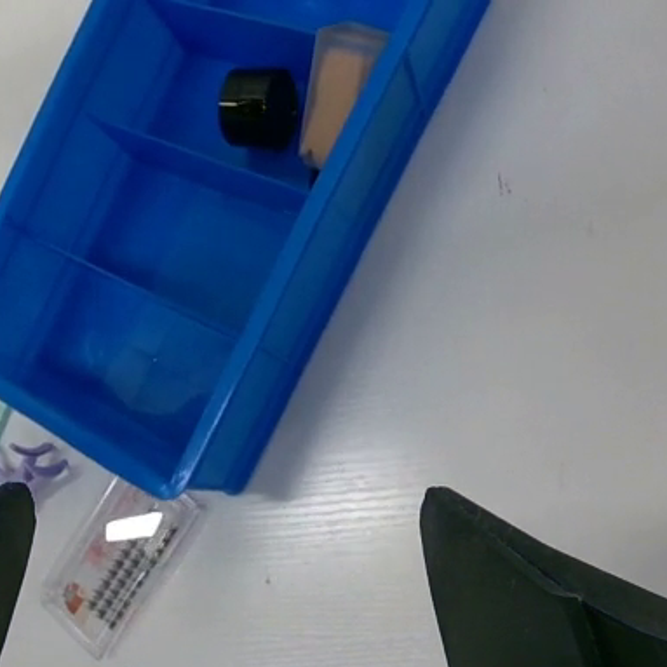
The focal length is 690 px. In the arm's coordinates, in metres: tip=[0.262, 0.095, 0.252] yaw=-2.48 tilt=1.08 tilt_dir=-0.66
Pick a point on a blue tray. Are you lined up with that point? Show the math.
Blue tray: at (333, 279)
Going straight down, the gripper lands at: (428, 512)
Offset right in the picture ≈ -0.045 m
Offset up in the picture ≈ 0.130 m
Picture right, in the arm's axes = (cos(yaw), sin(yaw)) = (cos(-2.48), sin(-2.48)) = (-0.789, -0.614)
Picture up, in the arm's axes = (-sin(yaw), cos(yaw)) = (0.614, -0.789)
Move = offset right × picture right + offset up × picture up = -0.045 × (-0.789, -0.614) + 0.130 × (0.614, -0.789) = (0.115, -0.075) m
New position = tip + move = (0.262, 0.095) + (0.115, -0.075) = (0.377, 0.020) m
Distance to move = √(0.115² + (-0.075)²) = 0.137 m
Lined up (within 0.02 m)? 0.137 ≥ 0.02, so no
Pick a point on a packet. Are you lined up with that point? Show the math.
Packet: at (124, 563)
Going straight down, the gripper lands at: (428, 512)
Offset right in the picture ≈ -0.190 m
Offset up in the picture ≈ -0.032 m
Picture right, in the arm's axes = (cos(yaw), sin(yaw)) = (cos(-2.48), sin(-2.48)) = (-0.789, -0.614)
Picture up, in the arm's axes = (-sin(yaw), cos(yaw)) = (0.614, -0.789)
Move = offset right × picture right + offset up × picture up = -0.190 × (-0.789, -0.614) + (-0.032) × (0.614, -0.789) = (0.130, 0.142) m
New position = tip + move = (0.262, 0.095) + (0.130, 0.142) = (0.392, 0.237) m
Distance to move = √(0.130² + 0.142²) = 0.193 m
Lined up (within 0.02 m)? 0.193 ≥ 0.02, so no
